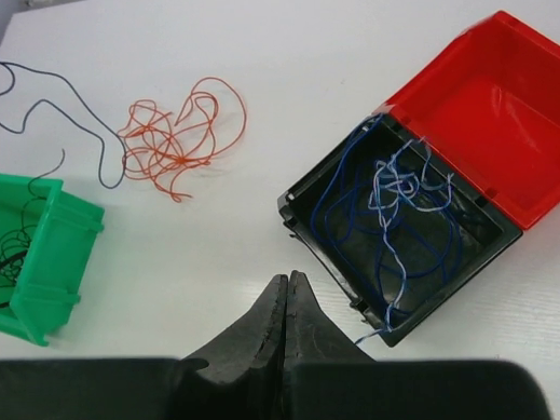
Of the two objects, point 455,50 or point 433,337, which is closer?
point 433,337

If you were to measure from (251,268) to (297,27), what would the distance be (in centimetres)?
29.6

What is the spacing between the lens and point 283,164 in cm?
46.3

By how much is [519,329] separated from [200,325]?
296 mm

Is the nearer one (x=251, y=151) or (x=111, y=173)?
(x=251, y=151)

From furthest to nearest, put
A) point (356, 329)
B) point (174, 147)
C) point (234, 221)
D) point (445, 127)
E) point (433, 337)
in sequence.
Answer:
point (174, 147) → point (234, 221) → point (445, 127) → point (356, 329) → point (433, 337)

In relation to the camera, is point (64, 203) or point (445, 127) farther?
point (64, 203)

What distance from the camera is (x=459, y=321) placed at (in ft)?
1.119

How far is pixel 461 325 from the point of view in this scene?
34.0 centimetres

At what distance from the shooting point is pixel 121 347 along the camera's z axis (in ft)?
1.534

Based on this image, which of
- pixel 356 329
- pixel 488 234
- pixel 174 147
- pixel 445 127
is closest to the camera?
pixel 488 234

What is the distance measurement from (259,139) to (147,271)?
7.68 inches

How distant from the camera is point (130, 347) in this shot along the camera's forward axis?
463 mm

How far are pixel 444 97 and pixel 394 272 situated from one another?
0.584ft

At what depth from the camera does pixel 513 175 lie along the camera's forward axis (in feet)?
1.185

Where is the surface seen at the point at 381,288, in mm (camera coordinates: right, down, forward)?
(90, 70, 373)

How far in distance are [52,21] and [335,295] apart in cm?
67.9

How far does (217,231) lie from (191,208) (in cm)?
4.8

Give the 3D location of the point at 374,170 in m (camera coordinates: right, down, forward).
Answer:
(0.092, -0.038, 0.410)

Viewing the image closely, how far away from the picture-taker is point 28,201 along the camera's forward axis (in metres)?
0.550

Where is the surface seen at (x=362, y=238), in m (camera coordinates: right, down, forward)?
(0.077, 0.026, 0.395)

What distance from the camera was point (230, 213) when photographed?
46.9 centimetres

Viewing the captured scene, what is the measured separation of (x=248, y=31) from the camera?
1.805ft
